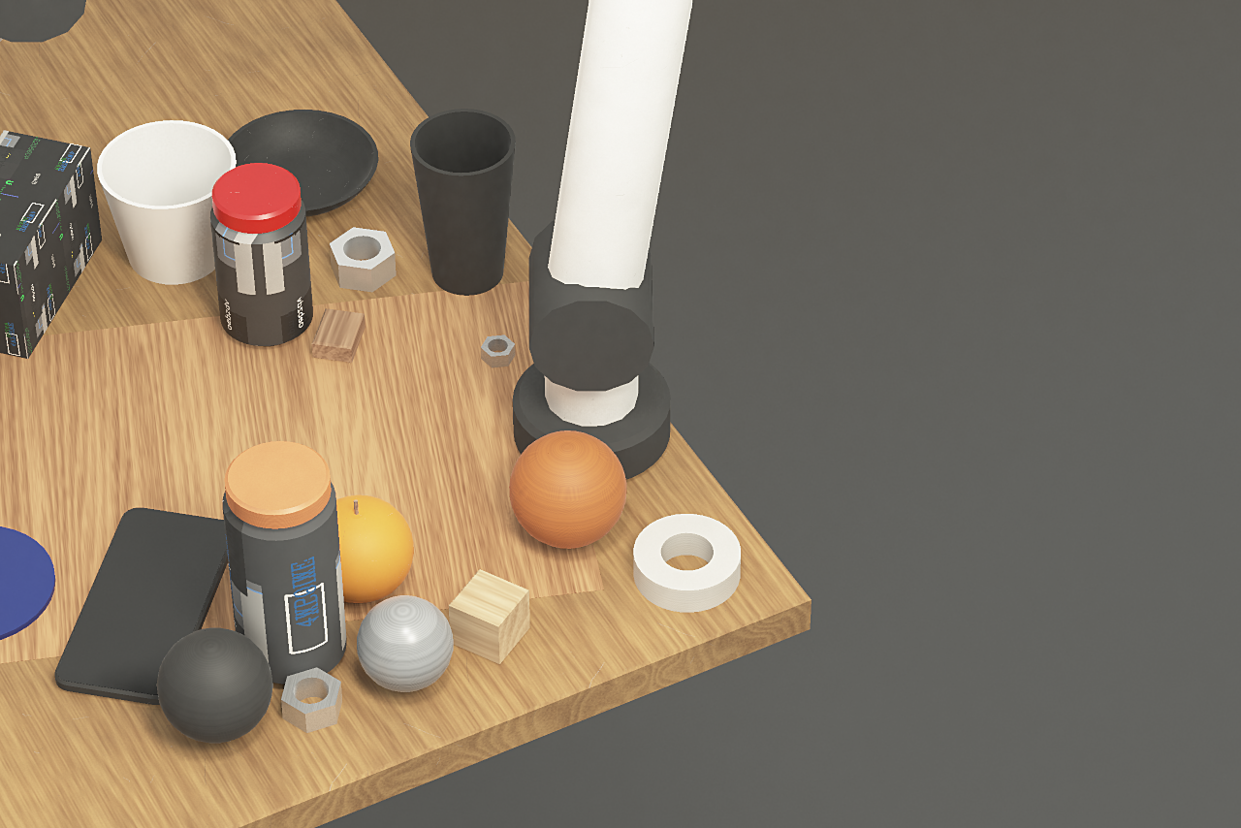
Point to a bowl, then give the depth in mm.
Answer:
[311,154], 2570 mm

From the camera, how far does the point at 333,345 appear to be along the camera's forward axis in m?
2.417

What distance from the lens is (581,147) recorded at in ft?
7.192

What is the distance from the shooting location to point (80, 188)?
2455 millimetres

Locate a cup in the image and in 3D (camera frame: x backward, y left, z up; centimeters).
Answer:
(464,196), at (-240.2, 9.9, 13.9)

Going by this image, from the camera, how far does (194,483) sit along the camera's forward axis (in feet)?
7.693

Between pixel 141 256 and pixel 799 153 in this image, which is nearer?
pixel 141 256

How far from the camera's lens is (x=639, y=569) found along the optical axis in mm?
2265

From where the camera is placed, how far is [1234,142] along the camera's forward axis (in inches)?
148.90

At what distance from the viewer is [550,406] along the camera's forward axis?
2.340 metres

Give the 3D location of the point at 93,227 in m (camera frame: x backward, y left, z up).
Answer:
(-2.491, 0.349, 0.124)

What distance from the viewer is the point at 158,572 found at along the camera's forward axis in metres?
2.277

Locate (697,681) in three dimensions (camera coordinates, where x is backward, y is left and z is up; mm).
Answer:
(-3251, -67, -231)

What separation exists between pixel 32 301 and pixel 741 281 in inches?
51.71

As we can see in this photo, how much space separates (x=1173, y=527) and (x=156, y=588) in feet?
4.469

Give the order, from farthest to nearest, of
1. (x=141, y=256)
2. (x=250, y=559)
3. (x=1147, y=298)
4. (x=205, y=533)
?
(x=1147, y=298) → (x=141, y=256) → (x=205, y=533) → (x=250, y=559)

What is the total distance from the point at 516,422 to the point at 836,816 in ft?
2.931

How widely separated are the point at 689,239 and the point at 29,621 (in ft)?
4.950

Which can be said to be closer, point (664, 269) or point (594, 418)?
point (594, 418)
